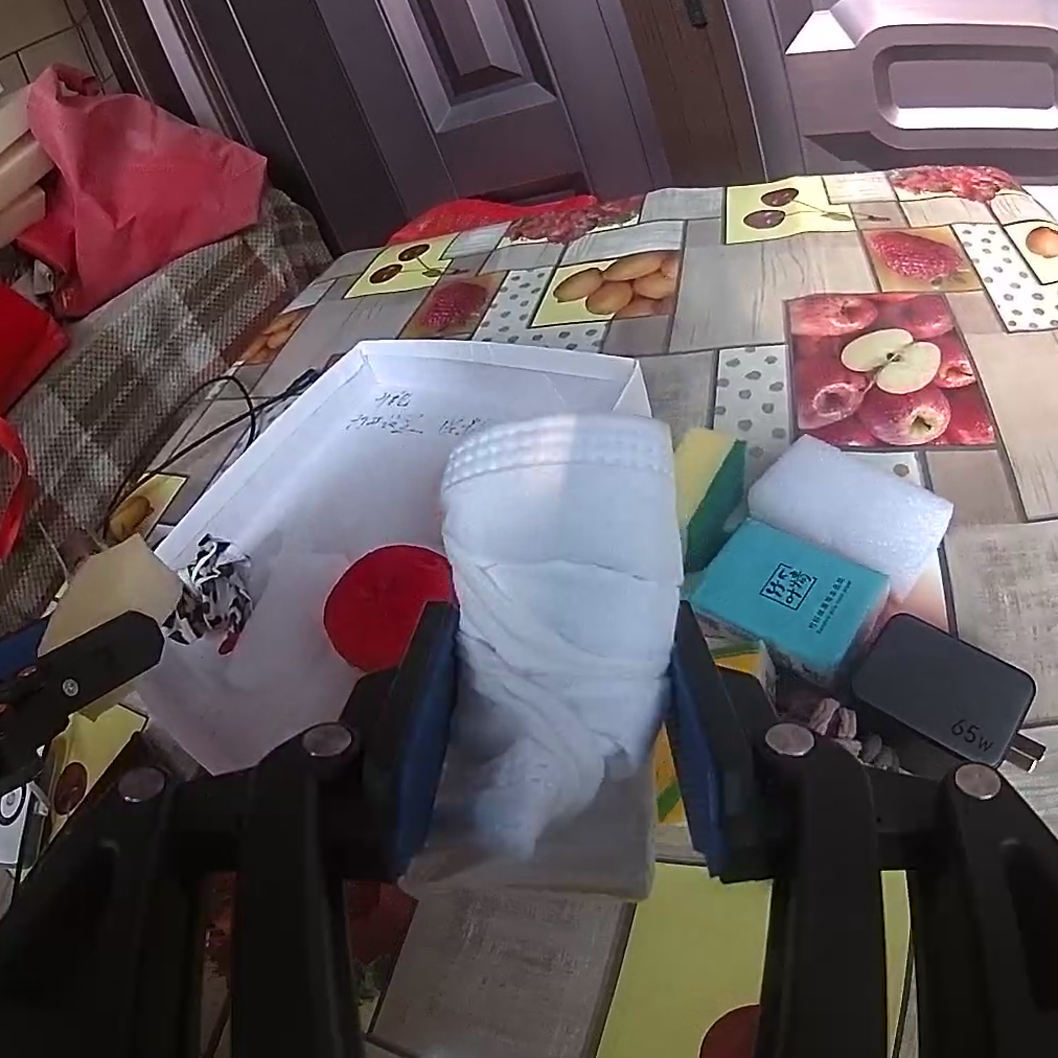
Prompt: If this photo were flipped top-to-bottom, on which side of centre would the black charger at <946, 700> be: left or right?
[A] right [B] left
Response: A

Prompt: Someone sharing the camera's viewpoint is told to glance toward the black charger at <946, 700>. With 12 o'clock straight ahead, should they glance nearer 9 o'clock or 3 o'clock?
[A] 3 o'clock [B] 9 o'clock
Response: A

